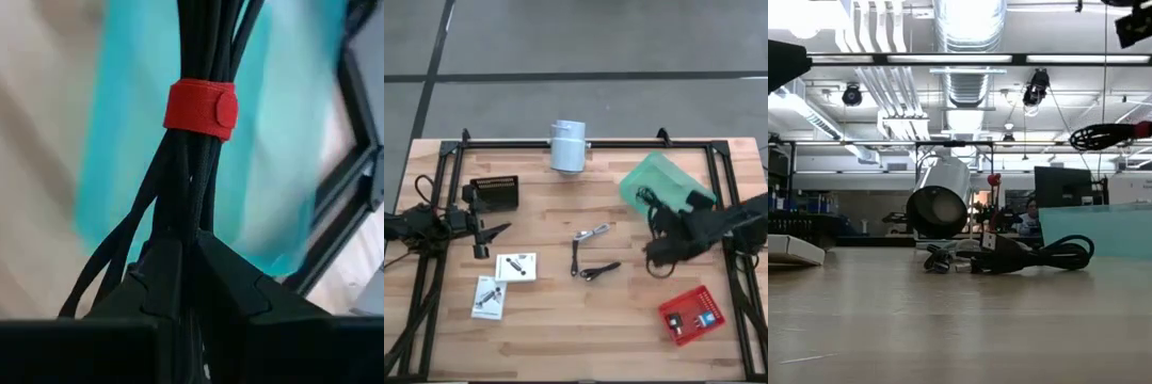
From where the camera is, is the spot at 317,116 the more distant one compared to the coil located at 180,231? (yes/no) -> Yes
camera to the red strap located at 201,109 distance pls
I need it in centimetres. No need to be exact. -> 10 cm
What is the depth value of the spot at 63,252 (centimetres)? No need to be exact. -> 25 cm
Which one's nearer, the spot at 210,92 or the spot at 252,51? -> The spot at 210,92
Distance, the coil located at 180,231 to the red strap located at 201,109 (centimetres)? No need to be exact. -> 4 cm
